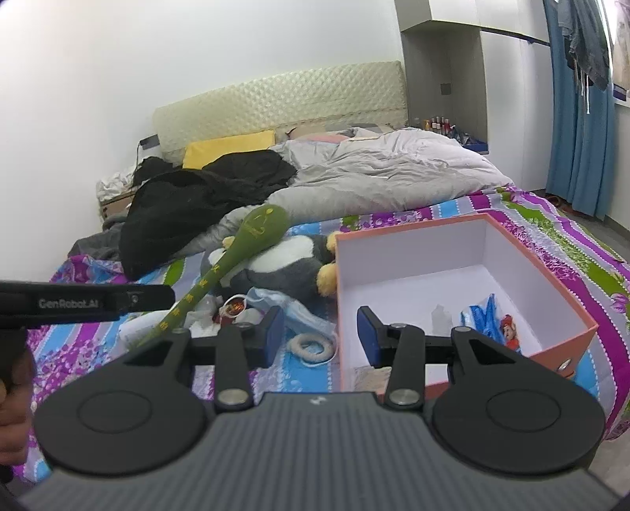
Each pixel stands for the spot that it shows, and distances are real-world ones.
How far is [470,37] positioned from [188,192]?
1.92 m

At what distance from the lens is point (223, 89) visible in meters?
1.74

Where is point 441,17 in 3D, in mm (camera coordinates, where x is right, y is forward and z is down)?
(711, 1215, -1321)

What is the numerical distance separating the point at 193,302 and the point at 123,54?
7.429 ft

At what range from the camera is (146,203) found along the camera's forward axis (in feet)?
2.54

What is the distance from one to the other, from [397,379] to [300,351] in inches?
15.43

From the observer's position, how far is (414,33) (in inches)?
63.89

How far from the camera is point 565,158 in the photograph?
160.3 cm

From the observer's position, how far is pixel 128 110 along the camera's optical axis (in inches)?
68.33

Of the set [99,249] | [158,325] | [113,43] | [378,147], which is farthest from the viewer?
[113,43]

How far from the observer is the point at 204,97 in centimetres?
174.7

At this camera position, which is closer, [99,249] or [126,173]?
[99,249]

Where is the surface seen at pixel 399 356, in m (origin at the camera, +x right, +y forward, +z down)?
(0.022, 0.075, 0.031)

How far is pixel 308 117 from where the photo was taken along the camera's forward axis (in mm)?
1876

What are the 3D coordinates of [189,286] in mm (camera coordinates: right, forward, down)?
(-309, 639, 103)

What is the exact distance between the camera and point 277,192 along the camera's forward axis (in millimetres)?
827

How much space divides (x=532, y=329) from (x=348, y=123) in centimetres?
183.3

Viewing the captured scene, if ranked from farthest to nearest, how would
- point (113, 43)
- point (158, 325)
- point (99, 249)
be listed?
point (113, 43) → point (99, 249) → point (158, 325)

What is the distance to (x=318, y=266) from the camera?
0.50 metres

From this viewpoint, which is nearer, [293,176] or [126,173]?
[293,176]

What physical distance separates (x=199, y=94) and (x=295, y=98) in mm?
682

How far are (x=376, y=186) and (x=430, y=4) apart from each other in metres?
1.37
